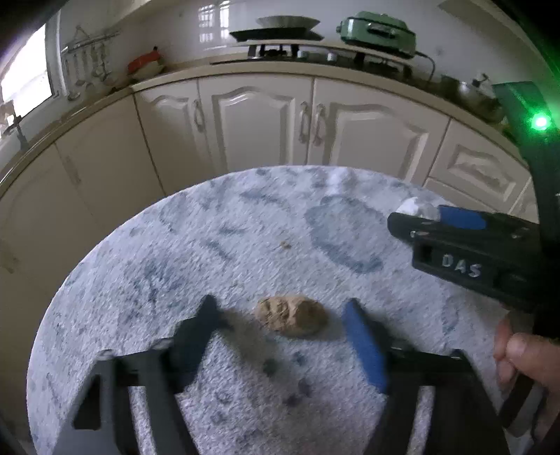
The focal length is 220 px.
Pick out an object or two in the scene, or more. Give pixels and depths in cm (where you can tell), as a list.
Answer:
- stove (276, 48)
- tiny brown crumb (285, 245): 14.4 cm
- crumpled brown paper ball (292, 316)
- green appliance (378, 33)
- round worktop (174, 265): 13.2 cm

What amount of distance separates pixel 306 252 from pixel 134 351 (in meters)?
0.123

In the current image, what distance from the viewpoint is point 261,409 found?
8.2 cm

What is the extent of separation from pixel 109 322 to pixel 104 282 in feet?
0.108

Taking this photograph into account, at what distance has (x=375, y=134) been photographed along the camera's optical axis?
1.678 ft

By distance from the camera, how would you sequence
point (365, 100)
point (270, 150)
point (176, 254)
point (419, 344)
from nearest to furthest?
point (419, 344), point (176, 254), point (365, 100), point (270, 150)

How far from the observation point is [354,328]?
94mm

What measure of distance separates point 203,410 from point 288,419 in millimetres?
41

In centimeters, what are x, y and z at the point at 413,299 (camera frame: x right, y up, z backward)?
(8.5, -3.5, -11.7)

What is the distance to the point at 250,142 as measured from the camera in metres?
0.672

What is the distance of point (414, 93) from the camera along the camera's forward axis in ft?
1.231

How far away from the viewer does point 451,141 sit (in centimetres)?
41.7

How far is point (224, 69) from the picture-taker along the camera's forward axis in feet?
1.592

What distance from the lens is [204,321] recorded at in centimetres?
8.6

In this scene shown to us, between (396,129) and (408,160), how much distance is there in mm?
101

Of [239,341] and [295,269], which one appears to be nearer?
[239,341]

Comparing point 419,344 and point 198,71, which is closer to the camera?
point 419,344

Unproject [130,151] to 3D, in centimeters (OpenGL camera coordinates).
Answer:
(-67.3, 41.8, -77.1)
